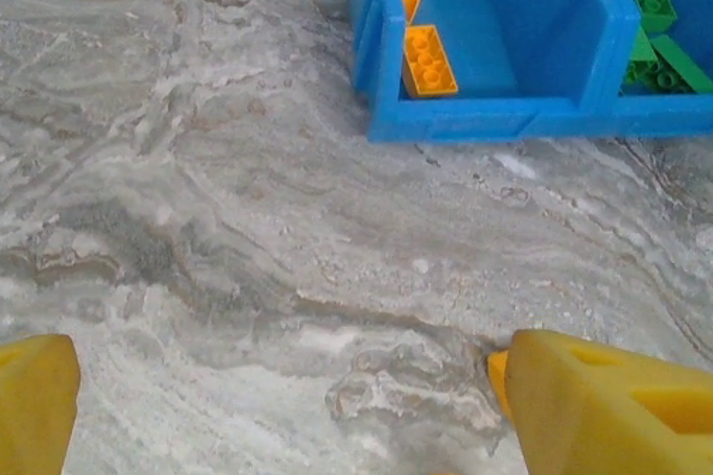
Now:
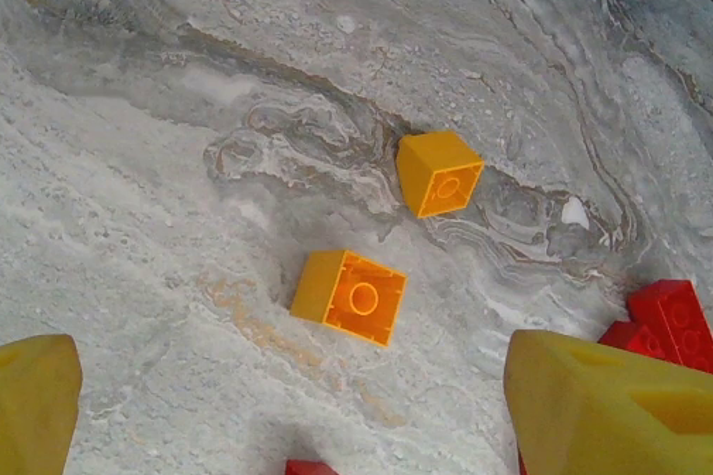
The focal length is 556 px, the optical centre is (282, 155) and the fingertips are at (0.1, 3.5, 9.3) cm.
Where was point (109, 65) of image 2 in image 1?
[245, 340]
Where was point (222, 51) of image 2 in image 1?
[326, 311]
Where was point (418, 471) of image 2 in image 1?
out of view
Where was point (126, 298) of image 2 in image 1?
out of view
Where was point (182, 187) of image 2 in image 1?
[313, 430]
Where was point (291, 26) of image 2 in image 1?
[376, 278]
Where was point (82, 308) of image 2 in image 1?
out of view
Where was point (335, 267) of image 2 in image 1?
out of view
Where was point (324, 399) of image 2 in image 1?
out of view
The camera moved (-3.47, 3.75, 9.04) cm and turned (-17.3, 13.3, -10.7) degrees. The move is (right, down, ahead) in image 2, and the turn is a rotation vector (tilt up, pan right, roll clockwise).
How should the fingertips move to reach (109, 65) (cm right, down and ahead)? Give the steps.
Same point in image 1: (245, 340)
Lens distortion: small
Corrected for the turn = (245, 340) rotated by (17.3, -13.3, 10.7) degrees = (97, 148)
Disparity in y = 148 - 65 = 83 px
Pixels from centre = 148 - 155 = -7 px
Depth = (focal length * move down - pixels from centre * move ahead) / disparity = (556 * 3.75 - (-7) * 9.04) / 83 = (2085 - (-63.28)) / 83 = 2148.28 / 83 = 25.9 cm
Right of the camera = (x - centre x) * depth / focal length = (109 - 282) * 25.9 / 556 = -8.1 cm
Down from the camera = (y - centre y) * depth / focal length = (65 - 155) * 25.9 / 556 = -4.2 cm
Offset = (right, down, depth) - fingertips = (-8.1, -4.2, 25.9) - (0.1, 3.5, 9.3) = (-8.2, -7.7, 16.6) cm
Between the fingers? no
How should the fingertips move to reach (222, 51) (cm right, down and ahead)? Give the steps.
Same point in image 1: (326, 311)
Lens distortion: small
Corrected for the turn = (326, 311) rotated by (17.3, -13.3, 10.7) degrees = (183, 134)
Disparity in y = 134 - 51 = 83 px
Pixels from centre = 134 - 155 = -21 px
Depth = (focal length * move down - pixels from centre * move ahead) / disparity = (556 * 3.75 - (-21) * 9.04) / 83 = (2085 - (-189.84)) / 83 = 2274.84 / 83 = 27.4 cm
Right of the camera = (x - centre x) * depth / focal length = (222 - 282) * 27.4 / 556 = -3.0 cm
Down from the camera = (y - centre y) * depth / focal length = (51 - 155) * 27.4 / 556 = -5.1 cm
Offset = (right, down, depth) - fingertips = (-3.0, -5.1, 27.4) - (0.1, 3.5, 9.3) = (-3.1, -8.6, 18.1) cm
Between the fingers? no
